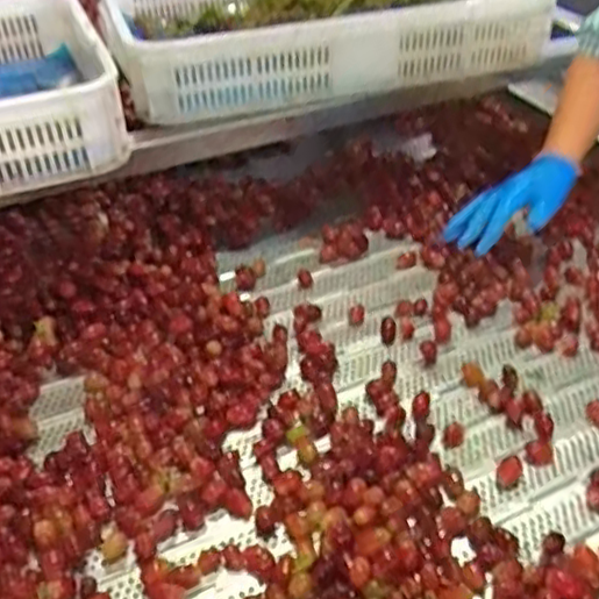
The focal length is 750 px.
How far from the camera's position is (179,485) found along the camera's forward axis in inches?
27.36

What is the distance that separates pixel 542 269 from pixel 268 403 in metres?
0.389

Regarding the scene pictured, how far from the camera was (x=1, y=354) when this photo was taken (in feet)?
2.742

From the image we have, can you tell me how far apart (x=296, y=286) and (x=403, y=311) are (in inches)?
5.39

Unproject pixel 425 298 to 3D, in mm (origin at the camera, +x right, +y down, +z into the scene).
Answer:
(148, -1, 879)

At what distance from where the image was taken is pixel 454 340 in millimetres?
822

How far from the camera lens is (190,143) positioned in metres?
0.887

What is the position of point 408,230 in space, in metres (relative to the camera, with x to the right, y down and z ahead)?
(0.144, -0.090, 0.982)

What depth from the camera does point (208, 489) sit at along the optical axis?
690mm

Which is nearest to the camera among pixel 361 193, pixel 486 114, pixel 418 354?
pixel 418 354

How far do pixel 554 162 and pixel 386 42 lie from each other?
244 millimetres

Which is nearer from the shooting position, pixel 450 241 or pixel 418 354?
pixel 418 354

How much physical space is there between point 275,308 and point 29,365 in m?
0.278

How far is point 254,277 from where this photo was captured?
940 millimetres

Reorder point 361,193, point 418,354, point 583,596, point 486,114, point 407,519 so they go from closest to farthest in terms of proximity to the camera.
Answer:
point 583,596 < point 407,519 < point 418,354 < point 361,193 < point 486,114

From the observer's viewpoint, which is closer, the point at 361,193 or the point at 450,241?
the point at 450,241

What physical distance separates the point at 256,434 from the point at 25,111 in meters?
0.383

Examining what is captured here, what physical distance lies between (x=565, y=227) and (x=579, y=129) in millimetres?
128

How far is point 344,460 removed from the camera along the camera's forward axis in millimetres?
700

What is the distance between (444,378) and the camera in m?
0.786

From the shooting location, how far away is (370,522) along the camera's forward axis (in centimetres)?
64.3

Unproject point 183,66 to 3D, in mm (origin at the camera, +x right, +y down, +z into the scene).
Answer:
(-125, -251, 814)

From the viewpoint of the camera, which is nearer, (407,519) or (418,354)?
(407,519)
